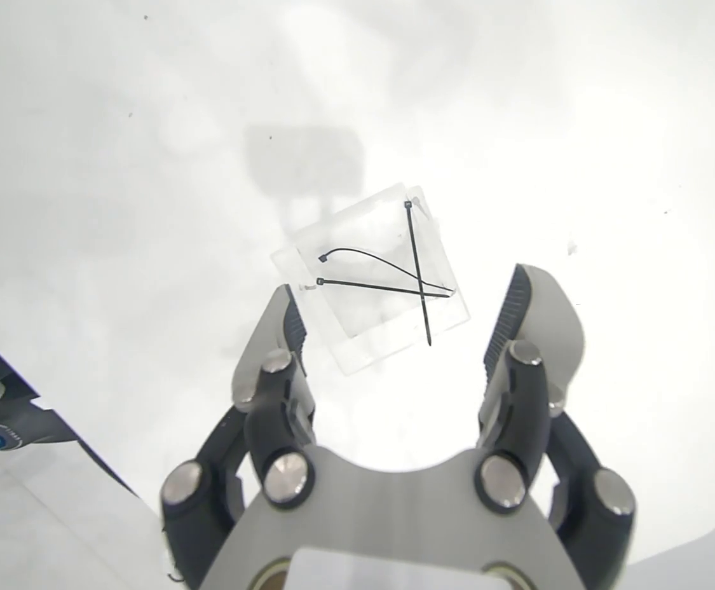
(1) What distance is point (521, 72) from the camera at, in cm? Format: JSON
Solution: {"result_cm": 16.1}
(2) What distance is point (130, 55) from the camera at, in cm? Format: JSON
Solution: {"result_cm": 16.5}
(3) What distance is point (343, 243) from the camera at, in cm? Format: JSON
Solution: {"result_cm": 20.3}
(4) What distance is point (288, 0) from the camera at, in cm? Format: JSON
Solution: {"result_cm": 15.3}
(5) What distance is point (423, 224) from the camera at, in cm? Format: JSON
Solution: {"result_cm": 19.8}
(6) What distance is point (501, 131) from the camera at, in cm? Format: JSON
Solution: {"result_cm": 17.4}
